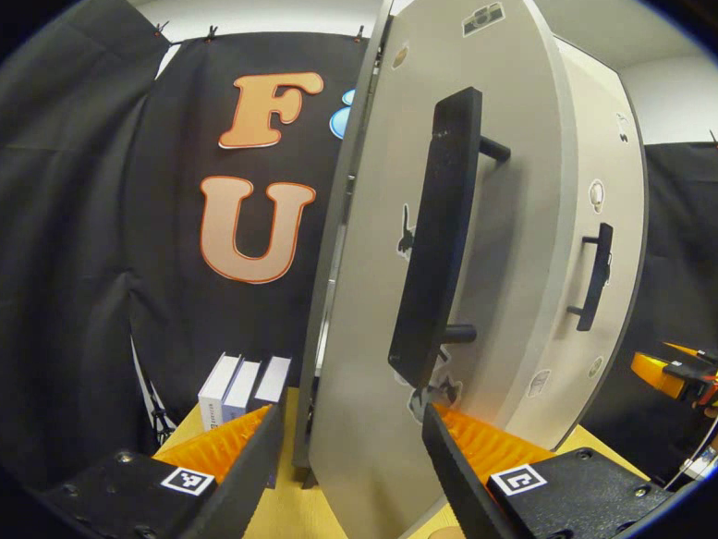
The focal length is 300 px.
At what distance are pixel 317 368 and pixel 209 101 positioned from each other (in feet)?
2.962

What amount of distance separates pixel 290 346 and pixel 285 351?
0.027 m

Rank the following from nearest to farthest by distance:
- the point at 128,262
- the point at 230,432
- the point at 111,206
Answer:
1. the point at 230,432
2. the point at 111,206
3. the point at 128,262

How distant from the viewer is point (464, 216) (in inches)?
4.34

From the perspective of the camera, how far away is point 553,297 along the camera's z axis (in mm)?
99

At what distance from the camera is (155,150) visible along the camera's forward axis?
2.165ft

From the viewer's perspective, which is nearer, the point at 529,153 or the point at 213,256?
the point at 529,153

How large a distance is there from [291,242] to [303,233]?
42mm

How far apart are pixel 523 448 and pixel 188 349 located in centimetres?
92.2

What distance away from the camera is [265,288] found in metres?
0.765

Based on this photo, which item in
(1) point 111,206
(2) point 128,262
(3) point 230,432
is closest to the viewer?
(3) point 230,432

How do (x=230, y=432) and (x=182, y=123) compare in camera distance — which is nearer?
(x=230, y=432)

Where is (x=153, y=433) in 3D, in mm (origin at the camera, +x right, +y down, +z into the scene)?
(-753, 683, 727)

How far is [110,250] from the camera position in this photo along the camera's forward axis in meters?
0.600

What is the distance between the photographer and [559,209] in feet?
0.306

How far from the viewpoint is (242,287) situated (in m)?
0.759

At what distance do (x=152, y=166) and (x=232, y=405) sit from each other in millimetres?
778

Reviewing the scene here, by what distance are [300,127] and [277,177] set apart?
0.178 metres

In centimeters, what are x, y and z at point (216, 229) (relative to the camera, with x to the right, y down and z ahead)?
(-38.5, -12.3, 72.9)

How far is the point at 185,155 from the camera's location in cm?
69.4

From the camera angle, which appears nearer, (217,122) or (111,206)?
(111,206)

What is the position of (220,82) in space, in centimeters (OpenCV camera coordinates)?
(-43.8, -67.7, 68.4)

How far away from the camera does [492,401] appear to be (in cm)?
11.1
